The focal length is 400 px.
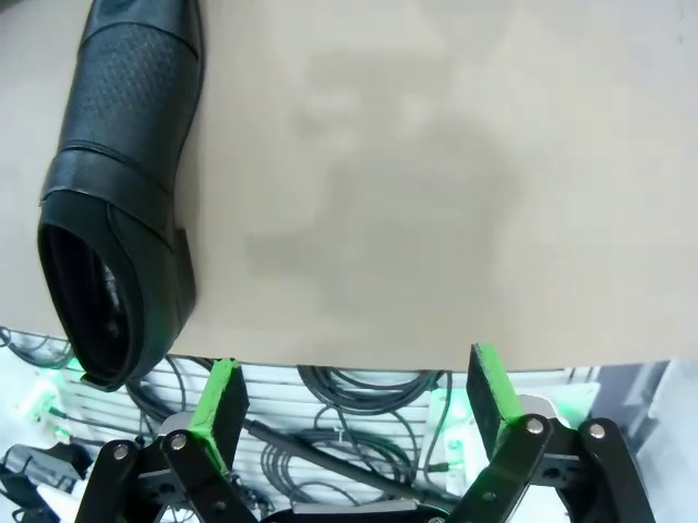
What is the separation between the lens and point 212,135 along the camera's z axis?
0.222 metres

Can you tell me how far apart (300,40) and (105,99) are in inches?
4.35

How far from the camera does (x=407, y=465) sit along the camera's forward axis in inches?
21.21

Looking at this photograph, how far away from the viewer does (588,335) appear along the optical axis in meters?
0.264

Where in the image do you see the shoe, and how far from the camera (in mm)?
(120, 186), 161 mm

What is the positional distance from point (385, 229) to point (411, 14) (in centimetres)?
13.0

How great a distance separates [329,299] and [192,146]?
134mm

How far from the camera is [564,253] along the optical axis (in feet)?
0.780

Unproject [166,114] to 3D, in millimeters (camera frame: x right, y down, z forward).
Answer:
(-97, -83, 182)

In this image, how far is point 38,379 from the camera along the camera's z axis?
50.9cm

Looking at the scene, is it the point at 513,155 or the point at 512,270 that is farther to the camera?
the point at 512,270

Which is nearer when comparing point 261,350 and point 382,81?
point 382,81

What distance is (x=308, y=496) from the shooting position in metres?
0.596

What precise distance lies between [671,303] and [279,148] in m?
0.321

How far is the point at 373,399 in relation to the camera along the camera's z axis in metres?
0.480

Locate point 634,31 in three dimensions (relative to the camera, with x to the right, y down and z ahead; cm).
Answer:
(18.0, -15.3, 16.8)

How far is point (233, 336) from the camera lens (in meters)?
0.285

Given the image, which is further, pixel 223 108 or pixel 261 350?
pixel 261 350
